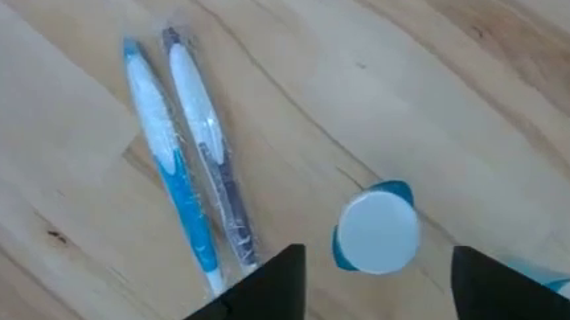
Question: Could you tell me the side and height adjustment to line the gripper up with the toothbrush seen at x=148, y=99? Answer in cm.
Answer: left by 10.2 centimeters, up by 2.4 centimeters

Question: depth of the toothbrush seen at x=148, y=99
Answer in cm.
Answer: approximately 20.5 centimeters

